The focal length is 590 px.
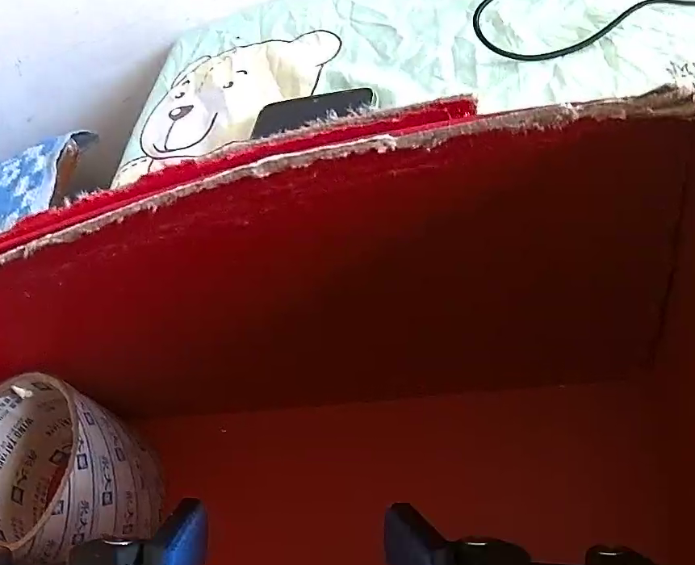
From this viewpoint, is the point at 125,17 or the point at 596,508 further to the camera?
the point at 125,17

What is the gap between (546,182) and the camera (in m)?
0.133

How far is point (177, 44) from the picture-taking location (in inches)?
19.86

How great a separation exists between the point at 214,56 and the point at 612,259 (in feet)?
1.301

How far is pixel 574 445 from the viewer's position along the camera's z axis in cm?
20.2

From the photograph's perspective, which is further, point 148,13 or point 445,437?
point 148,13

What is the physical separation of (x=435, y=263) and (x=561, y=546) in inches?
4.27

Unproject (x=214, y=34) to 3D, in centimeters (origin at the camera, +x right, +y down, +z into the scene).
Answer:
(-11.1, -22.0, 48.7)

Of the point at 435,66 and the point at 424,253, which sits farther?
the point at 435,66

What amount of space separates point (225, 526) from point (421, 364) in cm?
10.4

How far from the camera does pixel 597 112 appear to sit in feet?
0.380

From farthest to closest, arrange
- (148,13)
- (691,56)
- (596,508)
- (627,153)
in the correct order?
(148,13) > (691,56) > (596,508) > (627,153)

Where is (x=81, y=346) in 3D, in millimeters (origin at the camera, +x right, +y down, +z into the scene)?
(-100, 22, 211)

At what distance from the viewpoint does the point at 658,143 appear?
0.117 m

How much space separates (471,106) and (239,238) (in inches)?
2.67

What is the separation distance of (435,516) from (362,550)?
30 millimetres

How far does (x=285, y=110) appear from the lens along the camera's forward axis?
0.359 m

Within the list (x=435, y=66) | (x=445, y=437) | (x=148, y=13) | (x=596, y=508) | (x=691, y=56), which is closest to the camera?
(x=596, y=508)

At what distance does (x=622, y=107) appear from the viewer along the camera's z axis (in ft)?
0.373

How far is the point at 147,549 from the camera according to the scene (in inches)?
3.46

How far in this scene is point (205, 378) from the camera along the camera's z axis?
22.9 cm

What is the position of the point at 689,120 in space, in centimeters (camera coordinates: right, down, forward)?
(7.2, -3.6, 10.9)

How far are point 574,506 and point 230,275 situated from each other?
0.457ft
